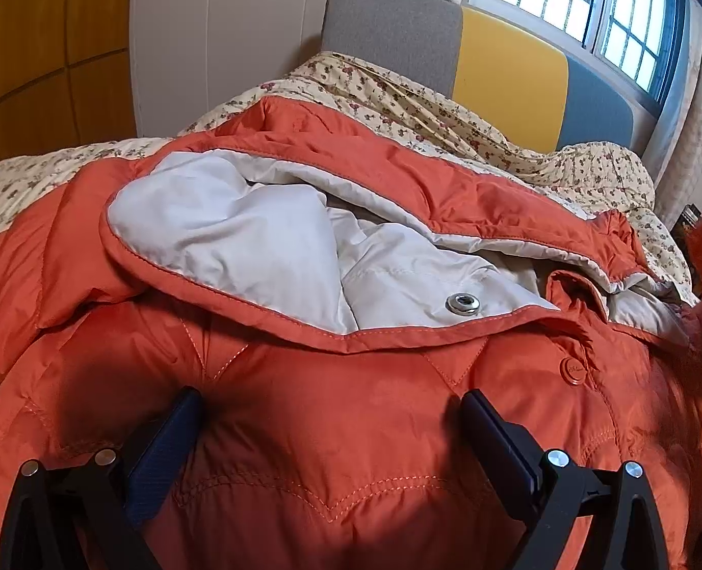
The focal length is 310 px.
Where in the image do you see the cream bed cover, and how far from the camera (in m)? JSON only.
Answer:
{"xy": [435, 113], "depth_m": 0.721}

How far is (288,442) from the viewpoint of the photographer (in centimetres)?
8.5

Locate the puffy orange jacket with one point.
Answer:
[333,423]

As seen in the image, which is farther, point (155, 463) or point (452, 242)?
point (452, 242)

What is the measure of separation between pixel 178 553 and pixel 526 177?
3.183 ft

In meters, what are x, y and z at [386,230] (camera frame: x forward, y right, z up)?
(0.157, 0.018, 0.027)

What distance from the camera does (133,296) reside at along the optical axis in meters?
0.117

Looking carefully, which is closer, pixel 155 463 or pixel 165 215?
pixel 155 463

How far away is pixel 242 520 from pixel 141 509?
0.030 metres

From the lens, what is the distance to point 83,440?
72 millimetres

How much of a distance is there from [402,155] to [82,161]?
1.136 feet

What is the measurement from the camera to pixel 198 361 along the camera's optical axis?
4.29 inches

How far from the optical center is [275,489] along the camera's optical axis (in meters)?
0.077

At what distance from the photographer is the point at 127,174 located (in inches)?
6.37

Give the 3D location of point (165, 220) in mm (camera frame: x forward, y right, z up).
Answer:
(107, -72, 26)

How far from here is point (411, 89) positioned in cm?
69.6

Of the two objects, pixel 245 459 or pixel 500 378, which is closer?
pixel 245 459

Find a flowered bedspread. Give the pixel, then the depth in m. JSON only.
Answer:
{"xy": [363, 92], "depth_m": 0.716}

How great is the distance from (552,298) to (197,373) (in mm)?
194

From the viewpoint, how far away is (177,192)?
115 mm
